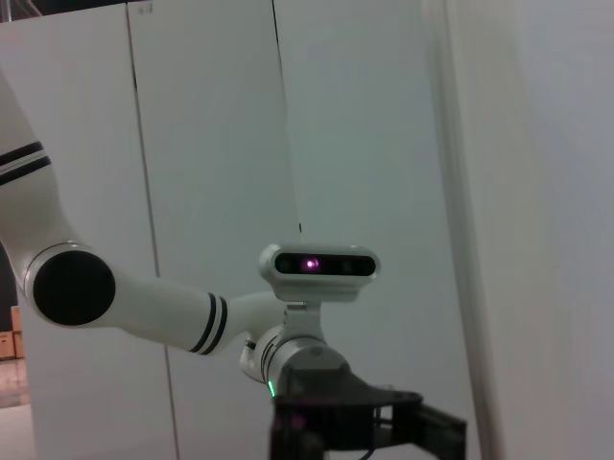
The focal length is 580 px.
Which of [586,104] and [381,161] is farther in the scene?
[381,161]

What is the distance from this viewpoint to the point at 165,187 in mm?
1590

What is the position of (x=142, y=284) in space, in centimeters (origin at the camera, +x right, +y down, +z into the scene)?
(-17.1, 5.3, 58.3)

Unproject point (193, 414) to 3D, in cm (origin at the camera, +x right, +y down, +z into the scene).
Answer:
(-33.4, 50.9, 162.3)

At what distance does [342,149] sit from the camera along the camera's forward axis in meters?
1.52

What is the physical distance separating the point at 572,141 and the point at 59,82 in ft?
4.35

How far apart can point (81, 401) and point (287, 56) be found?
1.09 meters

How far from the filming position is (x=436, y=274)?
4.808 ft

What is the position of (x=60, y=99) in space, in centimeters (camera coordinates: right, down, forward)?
(-68.6, -36.0, 159.3)

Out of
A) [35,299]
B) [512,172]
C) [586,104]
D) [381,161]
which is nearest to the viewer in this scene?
[35,299]

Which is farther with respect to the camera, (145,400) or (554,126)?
(145,400)

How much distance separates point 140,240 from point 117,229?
6.9cm

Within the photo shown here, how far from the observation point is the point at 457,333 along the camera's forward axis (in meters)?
1.46

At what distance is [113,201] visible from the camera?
1597 mm

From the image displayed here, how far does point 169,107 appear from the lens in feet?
5.21

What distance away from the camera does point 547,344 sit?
41.09 inches

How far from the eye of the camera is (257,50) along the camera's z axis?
155.9cm

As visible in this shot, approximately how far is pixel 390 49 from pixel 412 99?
0.14 meters

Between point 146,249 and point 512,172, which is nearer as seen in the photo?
point 512,172

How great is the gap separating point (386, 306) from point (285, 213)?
0.36m

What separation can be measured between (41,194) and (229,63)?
1145 mm

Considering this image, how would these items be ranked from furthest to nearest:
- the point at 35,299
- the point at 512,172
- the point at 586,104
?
the point at 512,172
the point at 586,104
the point at 35,299

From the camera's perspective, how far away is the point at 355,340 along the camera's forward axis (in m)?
1.50
